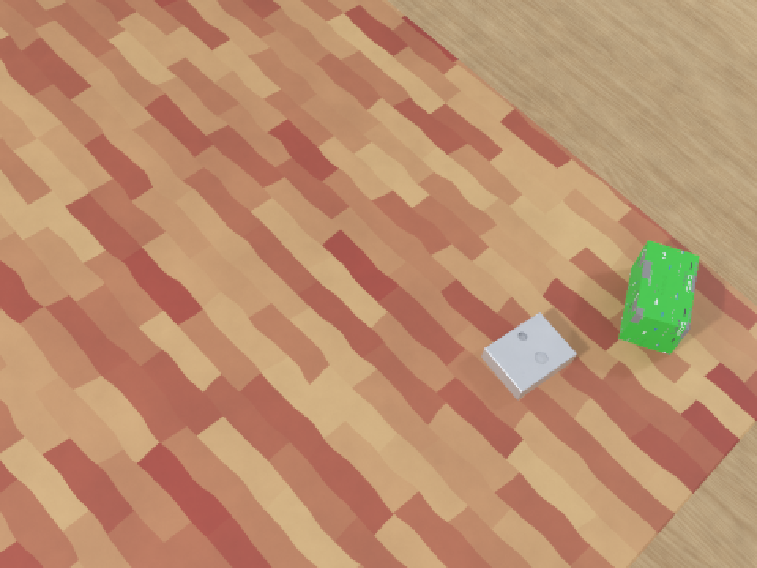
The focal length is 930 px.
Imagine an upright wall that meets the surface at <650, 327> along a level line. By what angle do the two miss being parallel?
approx. 1 deg
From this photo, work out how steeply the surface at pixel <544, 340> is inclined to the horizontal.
approx. 0 deg
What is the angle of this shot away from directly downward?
approx. 32 deg
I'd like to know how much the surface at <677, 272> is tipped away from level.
approx. 0 deg
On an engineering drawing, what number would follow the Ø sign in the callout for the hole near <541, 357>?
approx. 1.2 cm
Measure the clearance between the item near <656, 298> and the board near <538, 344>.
approx. 5.3 cm
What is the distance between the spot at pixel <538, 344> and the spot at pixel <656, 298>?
approx. 11.3 cm
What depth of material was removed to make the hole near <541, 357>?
approx. 0.3 cm
